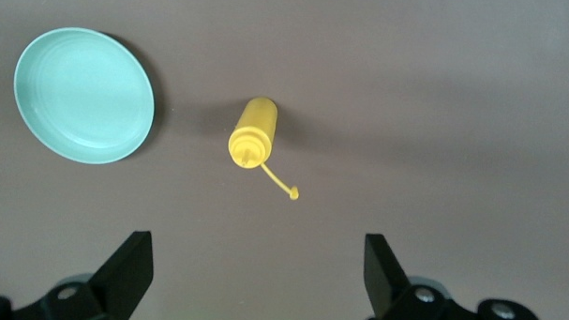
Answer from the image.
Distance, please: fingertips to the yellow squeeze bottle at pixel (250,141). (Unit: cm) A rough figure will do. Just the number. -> 23
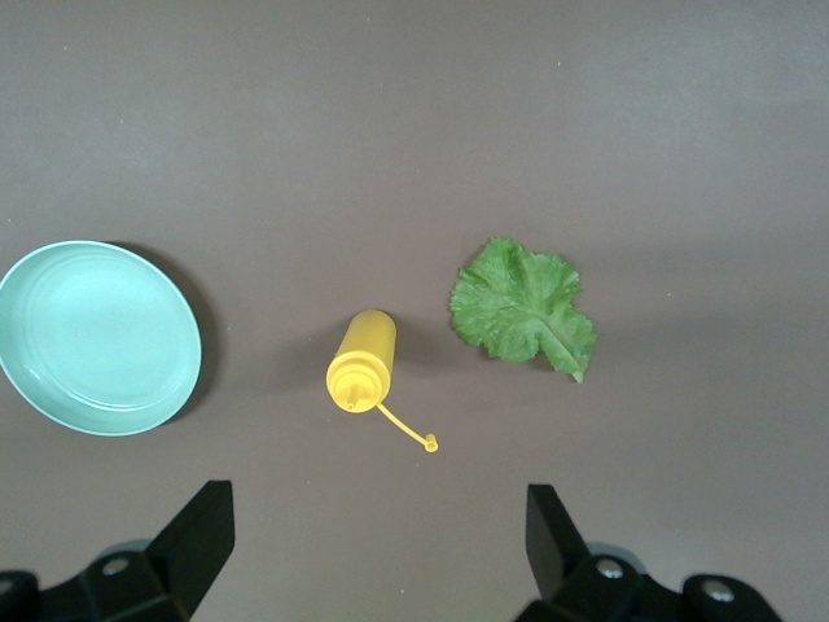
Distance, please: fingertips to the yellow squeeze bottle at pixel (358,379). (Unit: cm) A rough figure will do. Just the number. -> 19
